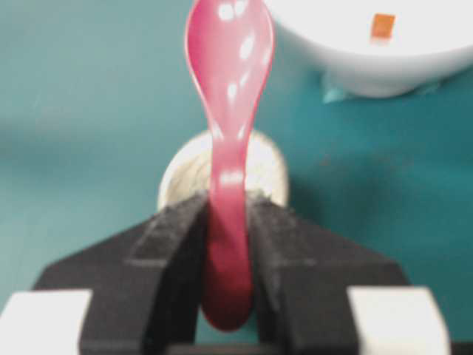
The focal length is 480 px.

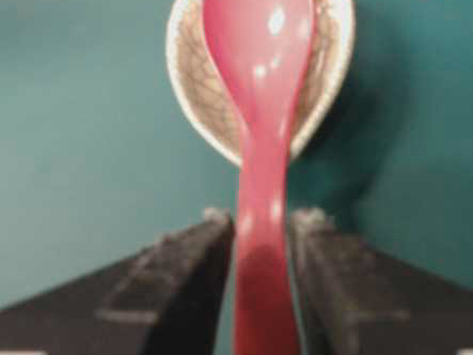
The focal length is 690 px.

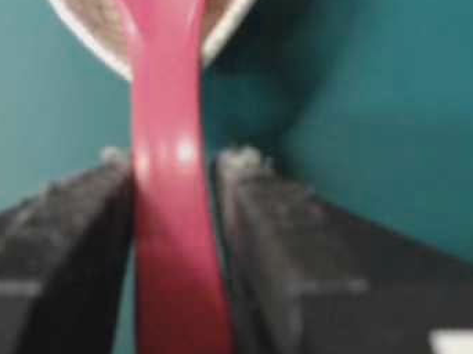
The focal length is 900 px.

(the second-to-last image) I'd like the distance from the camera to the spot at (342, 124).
0.232 meters
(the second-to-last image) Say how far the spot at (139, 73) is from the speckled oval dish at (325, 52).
0.084 meters
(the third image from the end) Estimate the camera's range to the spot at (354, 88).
0.268 meters
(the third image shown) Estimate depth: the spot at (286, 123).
0.202 meters
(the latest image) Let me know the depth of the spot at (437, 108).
0.200 meters
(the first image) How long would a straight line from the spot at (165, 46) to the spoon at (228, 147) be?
0.213 meters
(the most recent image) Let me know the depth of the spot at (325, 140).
0.199 meters
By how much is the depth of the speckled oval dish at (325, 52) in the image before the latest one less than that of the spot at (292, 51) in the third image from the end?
0.107 meters
